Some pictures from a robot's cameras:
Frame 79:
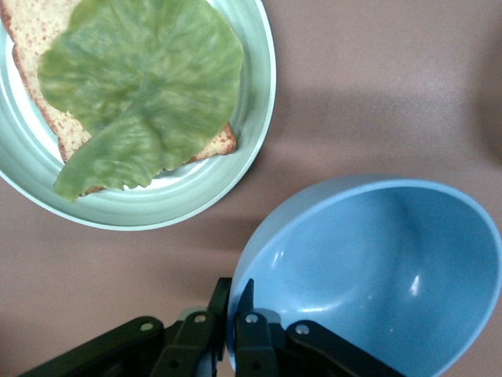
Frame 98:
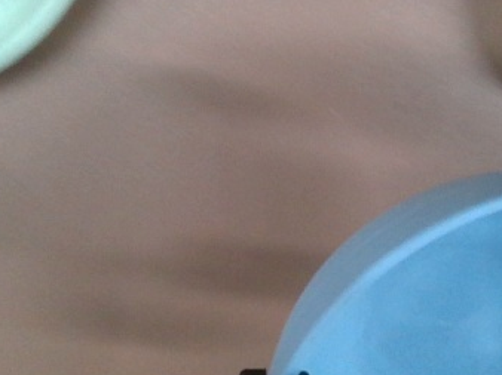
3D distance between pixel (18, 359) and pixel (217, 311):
10.1 centimetres.
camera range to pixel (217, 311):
29.1 centimetres.
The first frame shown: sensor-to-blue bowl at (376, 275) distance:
18.3 centimetres.
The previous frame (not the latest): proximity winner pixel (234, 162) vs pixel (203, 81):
Pixel (203, 81).
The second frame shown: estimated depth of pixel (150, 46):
25.3 centimetres.
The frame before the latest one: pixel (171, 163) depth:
18.8 centimetres.
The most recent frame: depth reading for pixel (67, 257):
27.9 centimetres.
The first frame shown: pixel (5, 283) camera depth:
25.2 centimetres.
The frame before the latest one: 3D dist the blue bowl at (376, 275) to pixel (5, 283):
29.1 centimetres.
